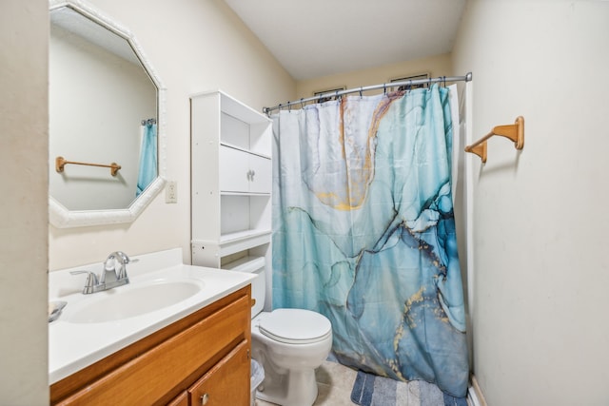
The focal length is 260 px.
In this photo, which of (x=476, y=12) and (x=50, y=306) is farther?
(x=476, y=12)

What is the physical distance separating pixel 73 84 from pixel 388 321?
2.03 m

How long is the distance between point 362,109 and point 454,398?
1.88 metres

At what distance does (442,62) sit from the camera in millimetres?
2279

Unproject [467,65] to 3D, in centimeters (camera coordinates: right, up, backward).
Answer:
(104, 88, -167)

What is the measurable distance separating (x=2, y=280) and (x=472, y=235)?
1.89 m

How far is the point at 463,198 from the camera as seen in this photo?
5.58 feet

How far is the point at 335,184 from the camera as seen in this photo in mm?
1854

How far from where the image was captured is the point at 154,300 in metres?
1.08

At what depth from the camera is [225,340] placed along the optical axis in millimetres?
981

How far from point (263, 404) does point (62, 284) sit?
123cm

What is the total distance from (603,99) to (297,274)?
1.72m

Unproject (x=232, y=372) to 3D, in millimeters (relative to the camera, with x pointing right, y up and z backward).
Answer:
(-278, -656, -1011)

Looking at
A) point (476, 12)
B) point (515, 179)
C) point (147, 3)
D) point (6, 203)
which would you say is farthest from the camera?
point (476, 12)

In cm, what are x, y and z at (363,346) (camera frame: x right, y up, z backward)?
(41, -98, -178)

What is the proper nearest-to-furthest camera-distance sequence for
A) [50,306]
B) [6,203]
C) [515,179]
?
[6,203] → [50,306] → [515,179]

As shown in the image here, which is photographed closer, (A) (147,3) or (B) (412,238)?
(A) (147,3)

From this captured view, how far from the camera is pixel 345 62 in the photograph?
2.39 m

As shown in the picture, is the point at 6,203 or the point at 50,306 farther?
the point at 50,306

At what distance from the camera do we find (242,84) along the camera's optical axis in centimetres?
186

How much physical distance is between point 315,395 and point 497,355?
3.23ft

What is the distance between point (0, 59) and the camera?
0.31 metres

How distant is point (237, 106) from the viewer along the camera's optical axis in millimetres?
1563
